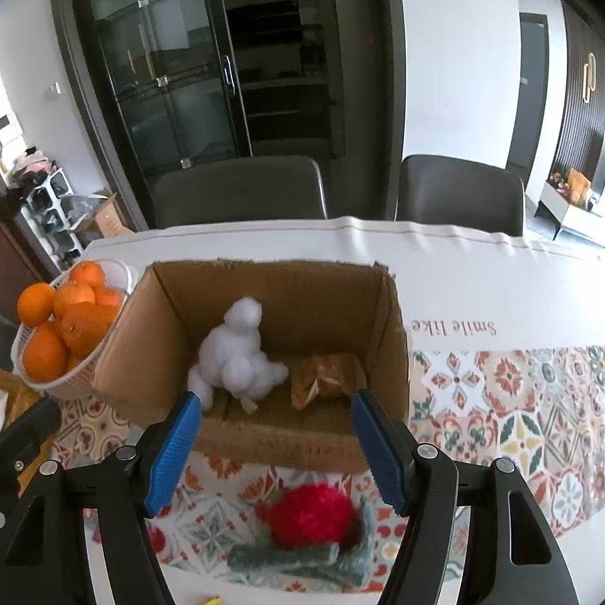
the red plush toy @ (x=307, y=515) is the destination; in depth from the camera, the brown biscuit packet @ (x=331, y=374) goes closer
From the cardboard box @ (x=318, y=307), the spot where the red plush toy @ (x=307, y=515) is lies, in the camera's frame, 0.02 metres left, 0.17 metres down and 0.09 metres back.
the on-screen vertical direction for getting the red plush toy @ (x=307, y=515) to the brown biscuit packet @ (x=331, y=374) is up
